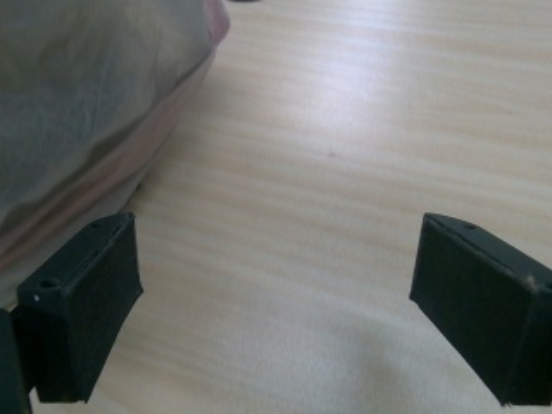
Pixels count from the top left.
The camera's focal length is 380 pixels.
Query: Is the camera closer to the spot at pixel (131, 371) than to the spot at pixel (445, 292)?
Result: no
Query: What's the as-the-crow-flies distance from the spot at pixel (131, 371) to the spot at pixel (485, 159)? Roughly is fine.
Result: 17 cm
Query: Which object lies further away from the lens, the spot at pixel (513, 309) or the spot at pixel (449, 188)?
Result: the spot at pixel (449, 188)
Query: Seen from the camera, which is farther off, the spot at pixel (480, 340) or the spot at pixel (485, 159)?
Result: the spot at pixel (485, 159)
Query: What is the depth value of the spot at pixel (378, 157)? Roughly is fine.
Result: 18 cm
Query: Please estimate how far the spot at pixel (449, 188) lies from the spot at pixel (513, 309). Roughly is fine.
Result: 11 cm
